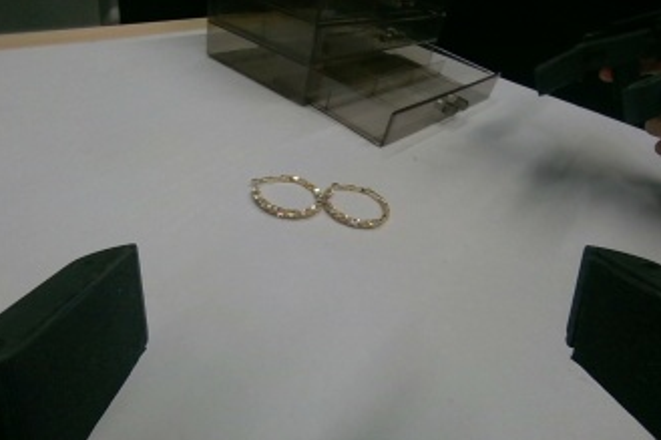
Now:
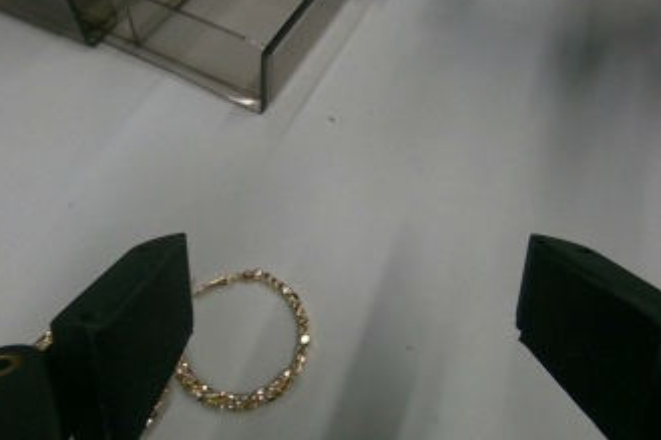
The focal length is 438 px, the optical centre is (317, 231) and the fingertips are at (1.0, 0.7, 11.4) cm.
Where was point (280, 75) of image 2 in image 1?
[394, 135]
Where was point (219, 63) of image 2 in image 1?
[367, 124]
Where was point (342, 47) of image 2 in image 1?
[427, 138]
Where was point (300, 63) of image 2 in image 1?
[404, 137]
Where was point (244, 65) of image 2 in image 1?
[379, 126]
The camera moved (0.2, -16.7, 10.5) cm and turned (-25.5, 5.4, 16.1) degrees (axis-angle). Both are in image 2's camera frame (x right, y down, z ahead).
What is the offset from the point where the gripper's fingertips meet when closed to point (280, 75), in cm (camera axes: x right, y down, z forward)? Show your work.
Match in image 1: (394, 135)
Lens distortion: small
Corrected for the turn = (394, 135) rotated by (25.5, -5.4, -16.1) degrees = (297, -122)
Parallax in y = -122 - 75 = -197 px
Pixels from centre = -122 - 231 = -353 px
Depth = (focal length · move down - pixels from centre · move ahead) / parallax = (438 · (-16.7) - (-353) · 10.5) / (-197) = (-7314.6 - (-3706.5)) / (-197) = -3608.1 / (-197) = 18.3 cm
Right of the camera = (x - centre x) · depth / focal length = (280 - 317) · 18.3 / 438 = -1.5 cm
Down from the camera = (y - centre y) · depth / focal length = (75 - 231) · 18.3 / 438 = -6.5 cm
Offset = (right, down, depth) - fingertips = (-1.5, -6.5, 18.3) - (1.0, 0.7, 11.4) = (-2.5, -7.2, 6.9) cm
Between the fingers? no
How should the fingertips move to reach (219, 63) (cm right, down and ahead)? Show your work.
Match in image 1: (367, 124)
Lens distortion: small
Corrected for the turn = (367, 124) rotated by (25.5, -5.4, -16.1) degrees = (261, -130)
Parallax in y = -130 - 63 = -193 px
Pixels from centre = -130 - 231 = -361 px
Depth = (focal length · move down - pixels from centre · move ahead) / parallax = (438 · (-16.7) - (-361) · 10.5) / (-193) = (-7314.6 - (-3790.5)) / (-193) = -3524.1 / (-193) = 18.3 cm
Right of the camera = (x - centre x) · depth / focal length = (219 - 317) · 18.3 / 438 = -4.1 cm
Down from the camera = (y - centre y) · depth / focal length = (63 - 231) · 18.3 / 438 = -7.0 cm
Offset = (right, down, depth) - fingertips = (-4.1, -7.0, 18.3) - (1.0, 0.7, 11.4) = (-5.1, -7.7, 6.9) cm
Between the fingers? no
